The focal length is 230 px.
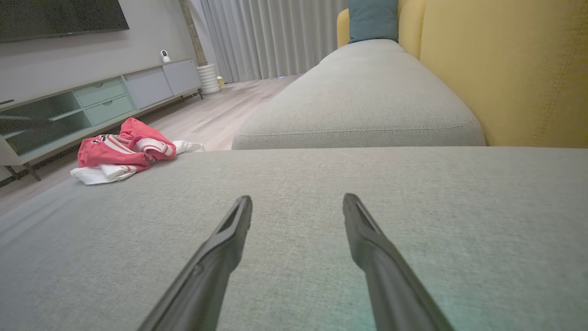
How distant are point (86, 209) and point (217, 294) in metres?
0.307

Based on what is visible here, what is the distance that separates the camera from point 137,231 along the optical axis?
0.210 metres

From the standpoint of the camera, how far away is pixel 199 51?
3100 mm

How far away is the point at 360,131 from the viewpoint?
454mm

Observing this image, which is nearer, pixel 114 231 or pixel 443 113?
pixel 114 231

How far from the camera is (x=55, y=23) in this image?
5.489 feet

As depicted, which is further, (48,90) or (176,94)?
(176,94)

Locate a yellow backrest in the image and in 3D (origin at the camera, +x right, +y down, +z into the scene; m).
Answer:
(519,68), at (0.365, -0.188, 0.347)

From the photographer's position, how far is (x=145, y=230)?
20.8 centimetres

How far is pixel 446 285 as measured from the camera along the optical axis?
0.396 ft

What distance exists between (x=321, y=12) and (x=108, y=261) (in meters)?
3.694

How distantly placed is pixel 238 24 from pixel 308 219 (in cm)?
403.3

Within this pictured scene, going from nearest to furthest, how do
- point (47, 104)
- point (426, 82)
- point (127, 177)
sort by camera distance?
1. point (127, 177)
2. point (426, 82)
3. point (47, 104)

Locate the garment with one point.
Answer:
[124,146]

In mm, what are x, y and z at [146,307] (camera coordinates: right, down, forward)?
(-94, 78, 141)

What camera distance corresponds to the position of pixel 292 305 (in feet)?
0.414

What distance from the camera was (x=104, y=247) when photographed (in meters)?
0.199

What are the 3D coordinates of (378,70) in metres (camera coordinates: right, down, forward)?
(0.284, -0.385, 0.757)

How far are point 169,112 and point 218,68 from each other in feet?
5.290
